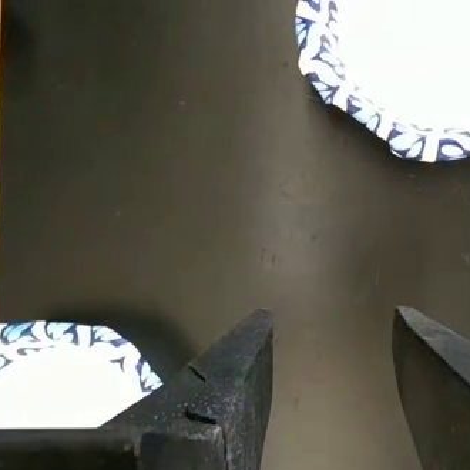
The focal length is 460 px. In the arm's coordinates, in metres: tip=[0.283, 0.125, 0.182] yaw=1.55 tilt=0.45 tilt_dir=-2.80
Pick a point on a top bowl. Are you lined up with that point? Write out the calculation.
Top bowl: pixel (465, 77)
Spot straight below the gripper: (367, 302)
Offset right in the picture ≈ 0.060 m
Offset up in the picture ≈ 0.137 m
Picture right, in the arm's axes = (cos(yaw), sin(yaw)) = (cos(1.55), sin(1.55)) = (0.021, 1.000)
Picture up, in the arm's axes = (-sin(yaw), cos(yaw)) = (-1.000, 0.021)
Move = offset right · picture right + offset up · picture up = 0.060 · (0.021, 1.000) + 0.137 · (-1.000, 0.021) = (-0.136, 0.063) m
Target = tip + move = (0.283, 0.125) + (-0.136, 0.063) = (0.147, 0.188) m
Length of the move = √((-0.136)² + 0.063²) = 0.150 m
Lined up (within 0.02 m)? 0.150 ≥ 0.02, so no
